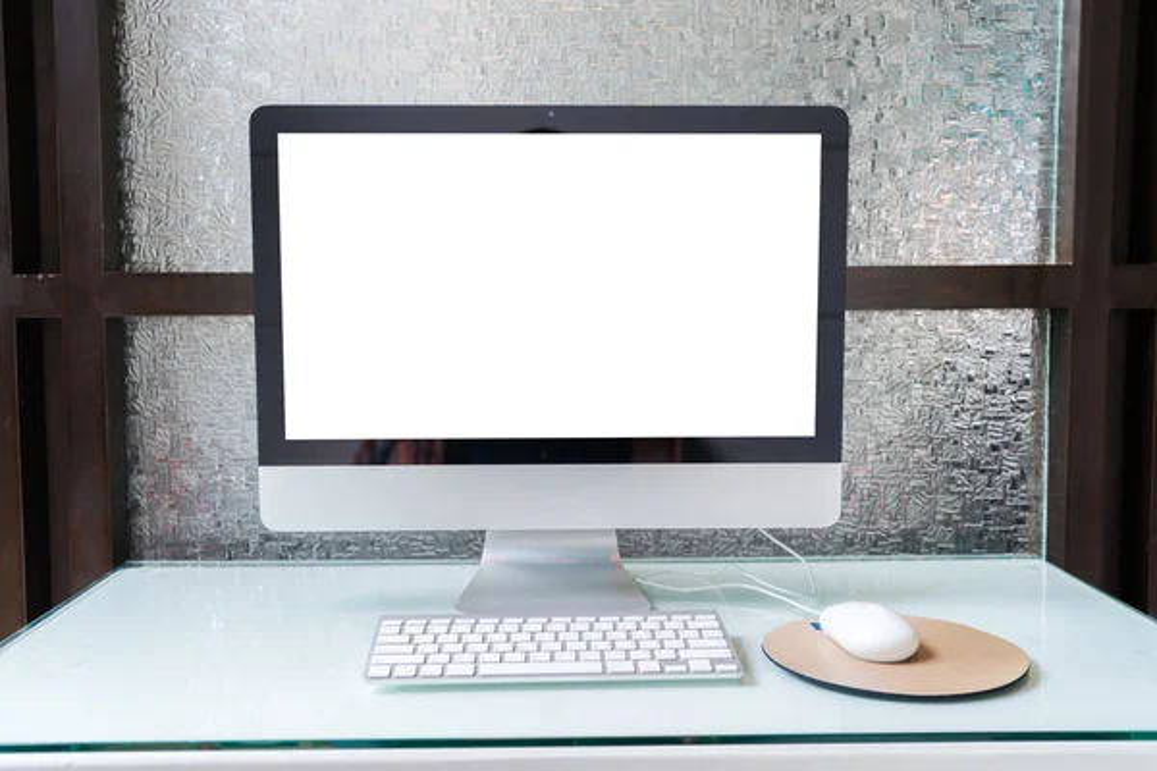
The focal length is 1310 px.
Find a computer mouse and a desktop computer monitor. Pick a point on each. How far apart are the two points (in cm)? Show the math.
Computer mouse: at (870, 631), depth: about 103.1 cm
Desktop computer monitor: at (546, 326), depth: about 114.8 cm
Offset across the image: about 35.6 cm
Depth offset = 114.8 - 103.1 = 11.7 cm
Straight-line distance = sqrt(offset across the image^2 + depth offset^2) = sqrt(35.6^2 + 11.7^2) = 37.5 cm
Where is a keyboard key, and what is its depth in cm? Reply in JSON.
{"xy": [540, 669], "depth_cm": 98.3}
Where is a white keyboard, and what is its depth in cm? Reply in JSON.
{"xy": [552, 648], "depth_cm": 101.2}
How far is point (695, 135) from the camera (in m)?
1.138
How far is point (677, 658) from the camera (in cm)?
99.8
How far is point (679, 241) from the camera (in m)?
1.146
